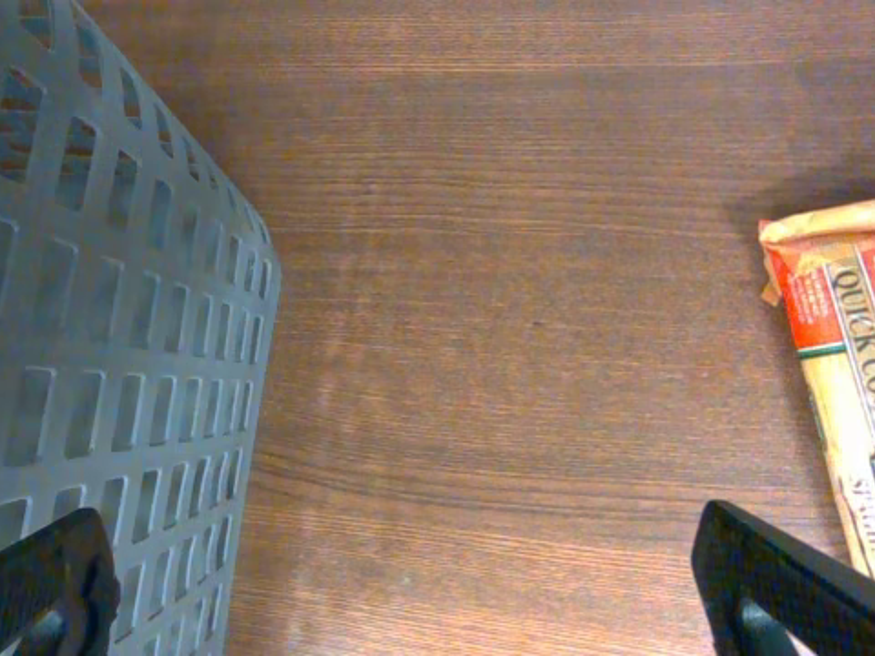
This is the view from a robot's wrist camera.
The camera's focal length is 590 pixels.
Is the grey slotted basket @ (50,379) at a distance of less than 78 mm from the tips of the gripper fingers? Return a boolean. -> False
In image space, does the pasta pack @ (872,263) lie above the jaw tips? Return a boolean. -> True.
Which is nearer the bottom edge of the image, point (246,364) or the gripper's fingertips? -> The gripper's fingertips.
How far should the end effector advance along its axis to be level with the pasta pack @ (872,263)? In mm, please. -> About 206 mm.
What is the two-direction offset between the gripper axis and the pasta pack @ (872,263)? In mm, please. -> Right by 232 mm, then down by 26 mm.
